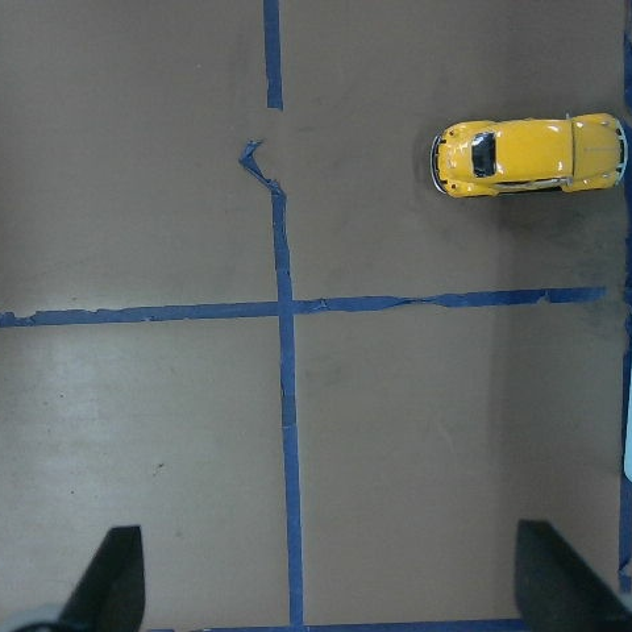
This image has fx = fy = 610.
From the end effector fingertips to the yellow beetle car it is 0.31 metres.
